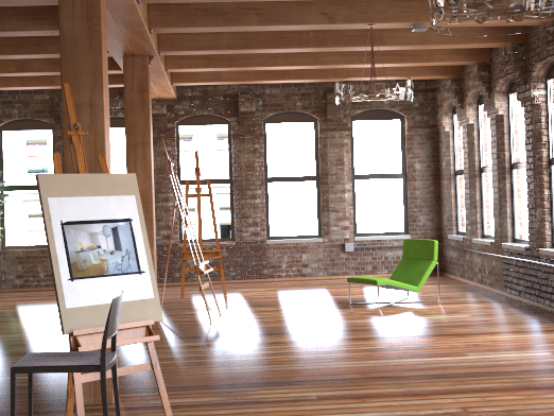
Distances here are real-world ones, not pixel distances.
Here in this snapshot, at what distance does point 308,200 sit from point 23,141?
4869 millimetres

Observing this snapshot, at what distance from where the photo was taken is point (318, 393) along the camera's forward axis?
6614mm

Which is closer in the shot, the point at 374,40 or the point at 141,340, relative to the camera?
the point at 141,340

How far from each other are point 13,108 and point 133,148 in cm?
545

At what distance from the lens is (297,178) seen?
15965 millimetres

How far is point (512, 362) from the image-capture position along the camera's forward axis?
754 centimetres

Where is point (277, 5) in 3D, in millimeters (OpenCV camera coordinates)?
(6, -2043, 9462)

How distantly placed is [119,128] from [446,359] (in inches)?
368

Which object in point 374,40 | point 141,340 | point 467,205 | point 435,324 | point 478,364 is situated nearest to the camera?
point 141,340

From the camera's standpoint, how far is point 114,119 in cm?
1577

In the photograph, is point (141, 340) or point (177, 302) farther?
point (177, 302)

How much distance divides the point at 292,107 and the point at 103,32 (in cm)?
936

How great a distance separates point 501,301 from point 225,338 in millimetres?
4002

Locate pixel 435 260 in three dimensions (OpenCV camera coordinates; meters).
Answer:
(2.00, 0.66, 11.82)

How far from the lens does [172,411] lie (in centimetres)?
621

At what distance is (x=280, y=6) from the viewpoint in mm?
9464

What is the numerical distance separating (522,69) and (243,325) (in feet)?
14.7

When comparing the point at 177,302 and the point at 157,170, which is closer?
the point at 177,302

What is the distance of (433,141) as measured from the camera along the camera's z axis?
1596cm

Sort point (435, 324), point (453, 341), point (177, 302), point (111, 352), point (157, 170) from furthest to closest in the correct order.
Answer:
point (157, 170), point (177, 302), point (435, 324), point (453, 341), point (111, 352)

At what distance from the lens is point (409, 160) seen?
1599 centimetres

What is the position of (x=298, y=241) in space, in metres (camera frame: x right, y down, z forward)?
(0.37, 0.56, 15.82)

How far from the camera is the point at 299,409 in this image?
6138mm
